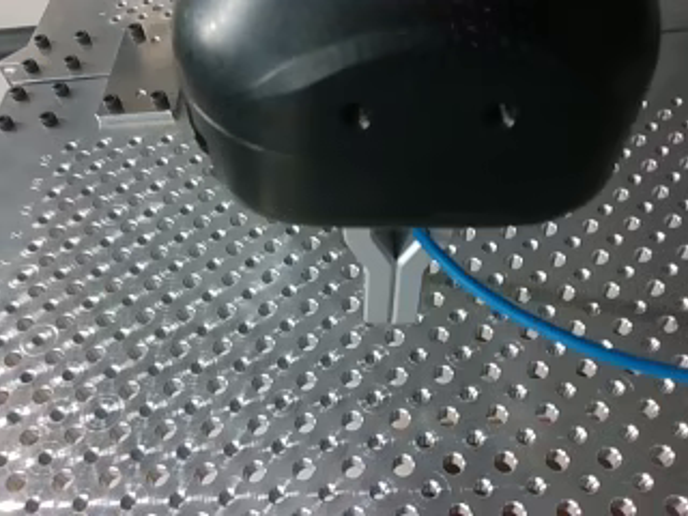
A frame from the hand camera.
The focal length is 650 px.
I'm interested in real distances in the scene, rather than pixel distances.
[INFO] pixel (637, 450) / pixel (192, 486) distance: 18 cm
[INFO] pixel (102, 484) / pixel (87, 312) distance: 9 cm
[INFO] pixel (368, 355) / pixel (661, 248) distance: 15 cm
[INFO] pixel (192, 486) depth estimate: 26 cm
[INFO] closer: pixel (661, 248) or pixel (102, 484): pixel (102, 484)
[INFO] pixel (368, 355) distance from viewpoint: 29 cm
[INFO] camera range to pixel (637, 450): 26 cm
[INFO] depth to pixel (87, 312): 32 cm
